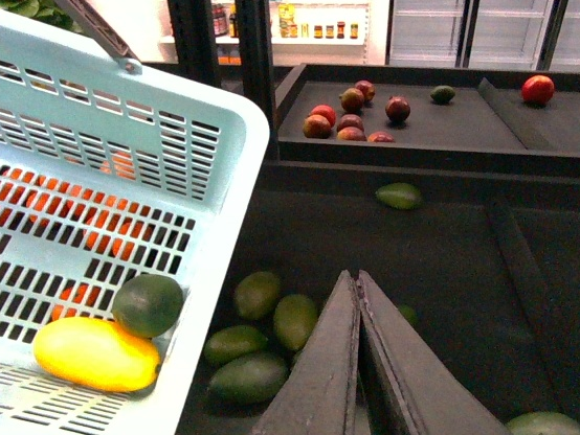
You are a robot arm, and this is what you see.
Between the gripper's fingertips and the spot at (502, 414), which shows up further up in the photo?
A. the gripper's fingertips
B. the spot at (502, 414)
A.
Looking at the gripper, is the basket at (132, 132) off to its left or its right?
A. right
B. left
B.
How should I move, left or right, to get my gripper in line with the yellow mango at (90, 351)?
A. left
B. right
A.
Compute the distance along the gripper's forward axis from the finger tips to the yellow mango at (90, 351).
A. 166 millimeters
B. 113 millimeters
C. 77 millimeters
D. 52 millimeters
A.
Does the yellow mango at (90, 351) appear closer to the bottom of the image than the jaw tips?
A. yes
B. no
A.
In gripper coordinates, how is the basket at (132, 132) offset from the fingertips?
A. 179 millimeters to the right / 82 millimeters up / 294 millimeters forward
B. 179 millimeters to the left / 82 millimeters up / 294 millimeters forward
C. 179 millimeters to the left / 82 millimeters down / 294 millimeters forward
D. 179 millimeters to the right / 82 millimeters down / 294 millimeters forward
C.
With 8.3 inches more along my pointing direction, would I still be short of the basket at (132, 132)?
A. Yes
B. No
A.
